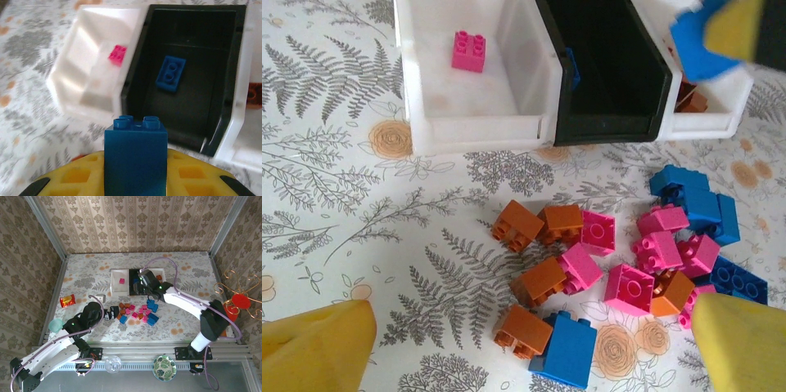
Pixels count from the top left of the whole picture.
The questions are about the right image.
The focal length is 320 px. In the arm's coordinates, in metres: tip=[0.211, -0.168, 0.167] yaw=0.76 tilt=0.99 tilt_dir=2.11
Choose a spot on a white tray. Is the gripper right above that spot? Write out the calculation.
White tray: pixel (470, 127)
Spot straight below the gripper: (461, 347)
Gap right in the image ≈ -0.013 m, after correcting for the viewing angle (in raw pixels, the point is right of the landing spot)
Gap up in the image ≈ 0.156 m
Image right, in the arm's axes = (cos(yaw), sin(yaw)) = (cos(0.76), sin(0.76)) = (0.725, 0.689)
Image up, in the arm's axes = (-sin(yaw), cos(yaw)) = (-0.689, 0.725)
Move = gap right × image right + gap up × image up = -0.013 × (0.725, 0.689) + 0.156 × (-0.689, 0.725) = (-0.117, 0.104) m
Goal = tip + move = (0.211, -0.168) + (-0.117, 0.104) = (0.094, -0.064) m
Length of the move = √((-0.117)² + 0.104²) = 0.157 m
Lined up (within 0.02 m)? 0.157 ≥ 0.02, so no
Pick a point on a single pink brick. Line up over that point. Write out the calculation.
Single pink brick: pixel (468, 50)
Spot straight below the gripper: (461, 347)
Gap right in the image ≈ -0.022 m, after correcting for the viewing angle (in raw pixels, the point is right of the landing spot)
Gap up in the image ≈ 0.266 m
Image right, in the arm's axes = (cos(yaw), sin(yaw)) = (cos(0.76), sin(0.76)) = (0.725, 0.689)
Image up, in the arm's axes = (-sin(yaw), cos(yaw)) = (-0.689, 0.725)
Move = gap right × image right + gap up × image up = -0.022 × (0.725, 0.689) + 0.266 × (-0.689, 0.725) = (-0.199, 0.178) m
Goal = tip + move = (0.211, -0.168) + (-0.199, 0.178) = (0.012, 0.010) m
Length of the move = √((-0.199)² + 0.178²) = 0.267 m
Lined up already (within 0.02 m)? 0.267 ≥ 0.02, so no
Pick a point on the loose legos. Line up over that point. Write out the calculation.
Loose legos: pixel (629, 291)
Spot straight below the gripper: (461, 347)
Gap right in the image ≈ 0.131 m
Gap up in the image ≈ 0.042 m
Image right, in the arm's axes = (cos(yaw), sin(yaw)) = (cos(0.76), sin(0.76)) = (0.725, 0.689)
Image up, in the arm's axes = (-sin(yaw), cos(yaw)) = (-0.689, 0.725)
Move = gap right × image right + gap up × image up = 0.131 × (0.725, 0.689) + 0.042 × (-0.689, 0.725) = (0.066, 0.121) m
Goal = tip + move = (0.211, -0.168) + (0.066, 0.121) = (0.277, -0.047) m
Length of the move = √(0.066² + 0.121²) = 0.138 m
Lined up already (within 0.02 m)? 0.138 ≥ 0.02, so no
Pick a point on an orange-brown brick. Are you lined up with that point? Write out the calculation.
Orange-brown brick: pixel (689, 98)
Spot straight below the gripper: (461, 347)
Gap right in the image ≈ 0.241 m
Gap up in the image ≈ 0.271 m
Image right, in the arm's axes = (cos(yaw), sin(yaw)) = (cos(0.76), sin(0.76)) = (0.725, 0.689)
Image up, in the arm's axes = (-sin(yaw), cos(yaw)) = (-0.689, 0.725)
Move = gap right × image right + gap up × image up = 0.241 × (0.725, 0.689) + 0.271 × (-0.689, 0.725) = (-0.012, 0.363) m
Goal = tip + move = (0.211, -0.168) + (-0.012, 0.363) = (0.199, 0.195) m
Length of the move = √((-0.012)² + 0.363²) = 0.363 m
Lined up (within 0.02 m)? 0.363 ≥ 0.02, so no
